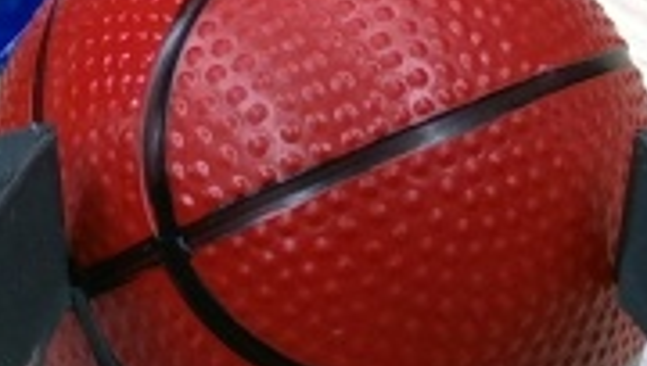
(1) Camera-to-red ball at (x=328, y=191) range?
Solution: about 83 millimetres
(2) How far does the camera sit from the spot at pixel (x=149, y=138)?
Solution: about 86 millimetres
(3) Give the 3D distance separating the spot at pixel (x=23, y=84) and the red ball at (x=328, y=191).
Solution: about 46 millimetres
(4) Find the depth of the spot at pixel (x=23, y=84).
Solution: about 100 millimetres
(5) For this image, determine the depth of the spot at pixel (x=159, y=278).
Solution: about 86 millimetres
